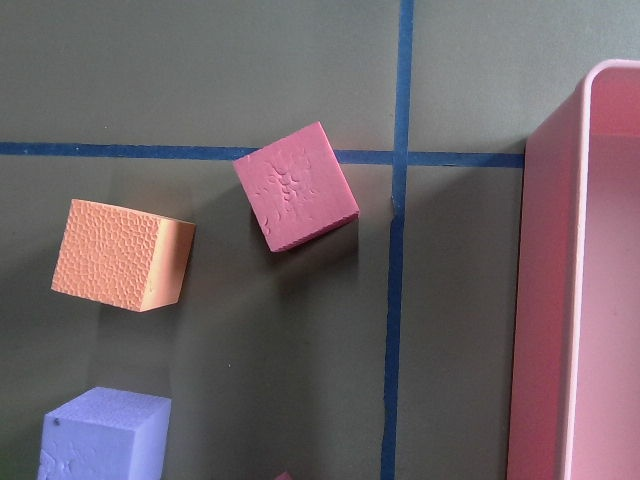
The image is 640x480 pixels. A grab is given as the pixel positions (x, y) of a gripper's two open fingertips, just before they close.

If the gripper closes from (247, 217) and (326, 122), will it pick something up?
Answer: Yes

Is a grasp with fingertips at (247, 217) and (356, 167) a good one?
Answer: Yes

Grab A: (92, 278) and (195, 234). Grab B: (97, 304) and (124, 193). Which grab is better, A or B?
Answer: B

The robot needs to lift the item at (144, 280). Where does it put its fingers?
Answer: [[110, 314], [125, 188]]

